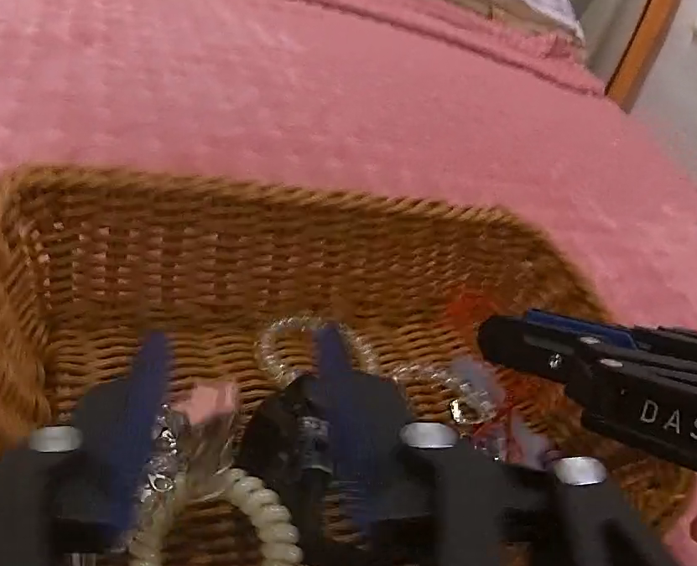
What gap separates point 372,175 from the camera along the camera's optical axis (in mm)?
382

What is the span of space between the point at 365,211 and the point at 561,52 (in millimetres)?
1301

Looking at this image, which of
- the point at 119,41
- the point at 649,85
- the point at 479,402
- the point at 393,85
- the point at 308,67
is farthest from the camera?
the point at 649,85

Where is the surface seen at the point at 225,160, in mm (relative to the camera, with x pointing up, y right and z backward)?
(79, -79, -320)

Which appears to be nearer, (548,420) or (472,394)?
(472,394)

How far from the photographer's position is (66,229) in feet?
0.56

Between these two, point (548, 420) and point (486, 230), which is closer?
point (548, 420)

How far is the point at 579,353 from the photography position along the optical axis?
154mm

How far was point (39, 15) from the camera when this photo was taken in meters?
0.38

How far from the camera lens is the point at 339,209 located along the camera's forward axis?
0.22 metres

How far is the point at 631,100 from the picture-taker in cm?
180.9

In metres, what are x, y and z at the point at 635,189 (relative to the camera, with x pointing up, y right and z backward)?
(0.123, 0.443, -0.690)

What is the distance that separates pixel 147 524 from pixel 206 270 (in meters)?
0.11

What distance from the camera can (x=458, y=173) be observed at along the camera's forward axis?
0.45 metres

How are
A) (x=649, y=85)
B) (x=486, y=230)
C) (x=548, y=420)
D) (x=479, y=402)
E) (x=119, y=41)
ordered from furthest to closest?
(x=649, y=85) → (x=119, y=41) → (x=486, y=230) → (x=548, y=420) → (x=479, y=402)

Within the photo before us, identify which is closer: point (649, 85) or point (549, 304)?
point (549, 304)

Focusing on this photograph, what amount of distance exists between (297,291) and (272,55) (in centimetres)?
35.4

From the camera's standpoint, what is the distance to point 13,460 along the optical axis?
0.226 feet

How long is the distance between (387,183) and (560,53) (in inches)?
45.34

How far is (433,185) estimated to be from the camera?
1.347 feet

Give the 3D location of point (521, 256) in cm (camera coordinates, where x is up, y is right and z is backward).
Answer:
(1.3, 10.0, -28.5)

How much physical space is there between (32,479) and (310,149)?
13.29 inches

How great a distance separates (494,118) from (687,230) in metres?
0.38
